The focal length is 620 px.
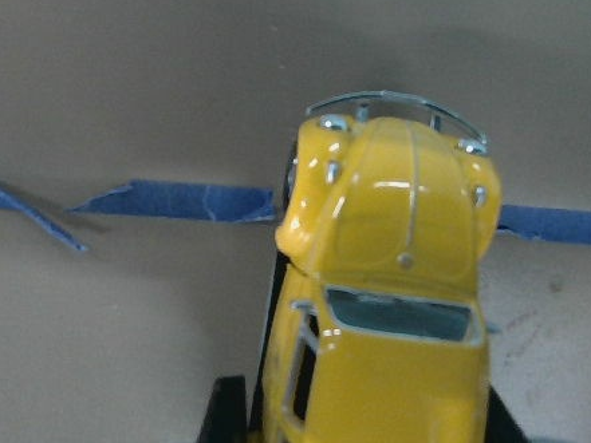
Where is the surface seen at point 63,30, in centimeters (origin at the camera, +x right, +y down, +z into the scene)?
(-6.0, -5.0, 15.9)

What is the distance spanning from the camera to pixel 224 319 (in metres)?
0.178

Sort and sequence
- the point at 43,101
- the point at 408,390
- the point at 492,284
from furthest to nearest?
the point at 492,284
the point at 43,101
the point at 408,390

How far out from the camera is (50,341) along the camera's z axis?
0.571 ft

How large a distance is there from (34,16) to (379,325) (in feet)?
0.387

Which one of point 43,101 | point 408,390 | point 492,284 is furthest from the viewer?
point 492,284

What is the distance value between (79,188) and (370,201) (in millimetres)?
85

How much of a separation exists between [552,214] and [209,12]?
115 mm

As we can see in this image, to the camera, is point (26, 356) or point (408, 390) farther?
point (26, 356)

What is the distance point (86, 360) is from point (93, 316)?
13 mm

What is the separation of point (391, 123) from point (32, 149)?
0.313 feet

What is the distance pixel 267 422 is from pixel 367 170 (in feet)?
0.185

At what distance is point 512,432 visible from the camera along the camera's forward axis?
0.127m

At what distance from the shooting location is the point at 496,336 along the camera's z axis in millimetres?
188

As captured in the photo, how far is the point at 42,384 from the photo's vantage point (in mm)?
176

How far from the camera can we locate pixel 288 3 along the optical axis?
0.537 feet

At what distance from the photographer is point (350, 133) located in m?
0.132

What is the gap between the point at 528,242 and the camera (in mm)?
184

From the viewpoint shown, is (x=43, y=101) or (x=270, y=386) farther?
(x=43, y=101)

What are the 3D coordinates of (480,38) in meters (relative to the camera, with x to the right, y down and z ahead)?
(0.052, -0.052, 0.171)

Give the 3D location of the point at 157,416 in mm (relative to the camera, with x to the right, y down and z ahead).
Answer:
(-39, 56, 181)

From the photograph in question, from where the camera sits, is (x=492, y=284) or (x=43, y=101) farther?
(x=492, y=284)

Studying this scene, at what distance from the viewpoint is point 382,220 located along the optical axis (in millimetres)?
123
